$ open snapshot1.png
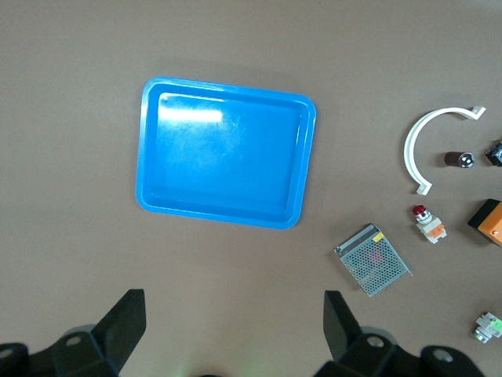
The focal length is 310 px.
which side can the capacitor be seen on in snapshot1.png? Right
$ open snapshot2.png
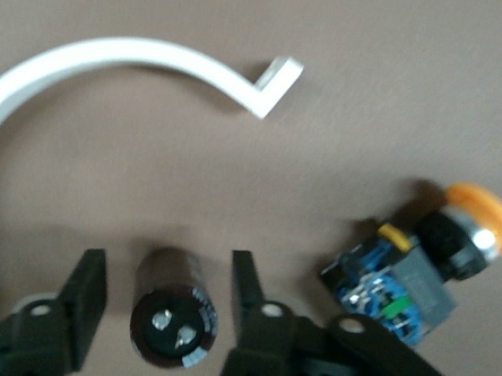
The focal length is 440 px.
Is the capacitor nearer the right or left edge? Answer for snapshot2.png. Left
